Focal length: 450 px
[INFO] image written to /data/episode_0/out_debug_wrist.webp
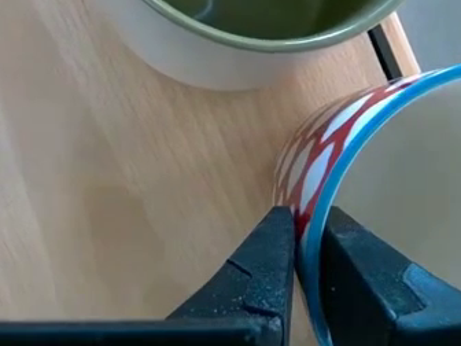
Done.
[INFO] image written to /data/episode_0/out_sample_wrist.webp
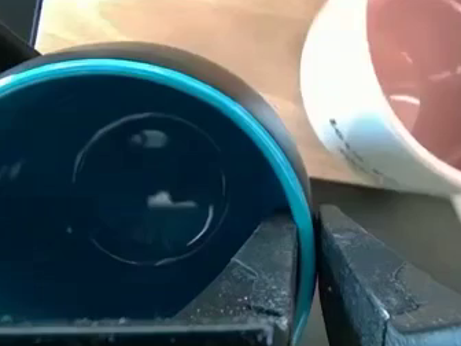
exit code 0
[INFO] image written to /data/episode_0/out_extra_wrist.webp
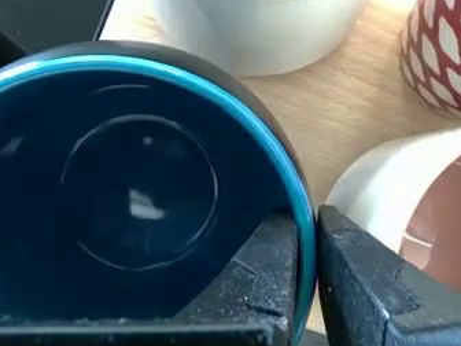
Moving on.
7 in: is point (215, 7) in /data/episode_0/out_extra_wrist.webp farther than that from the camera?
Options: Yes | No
No
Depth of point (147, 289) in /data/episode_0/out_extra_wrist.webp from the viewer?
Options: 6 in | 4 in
6 in
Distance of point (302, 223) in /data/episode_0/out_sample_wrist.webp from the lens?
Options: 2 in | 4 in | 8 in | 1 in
4 in
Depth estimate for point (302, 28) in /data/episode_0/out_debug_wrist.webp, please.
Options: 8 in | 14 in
8 in
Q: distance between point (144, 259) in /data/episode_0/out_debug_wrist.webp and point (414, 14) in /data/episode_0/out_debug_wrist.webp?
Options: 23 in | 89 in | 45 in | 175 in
45 in
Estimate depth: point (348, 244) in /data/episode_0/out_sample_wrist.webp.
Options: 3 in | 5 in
3 in
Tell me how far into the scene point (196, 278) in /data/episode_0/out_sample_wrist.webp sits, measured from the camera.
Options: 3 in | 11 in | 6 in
6 in
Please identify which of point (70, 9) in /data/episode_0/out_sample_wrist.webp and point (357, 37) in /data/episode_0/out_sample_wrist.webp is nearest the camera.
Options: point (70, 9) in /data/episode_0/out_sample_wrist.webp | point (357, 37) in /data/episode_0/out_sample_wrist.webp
point (357, 37) in /data/episode_0/out_sample_wrist.webp
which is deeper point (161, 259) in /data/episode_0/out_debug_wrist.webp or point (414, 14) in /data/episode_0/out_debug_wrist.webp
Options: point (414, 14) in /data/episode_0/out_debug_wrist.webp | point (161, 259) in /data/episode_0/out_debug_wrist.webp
point (414, 14) in /data/episode_0/out_debug_wrist.webp
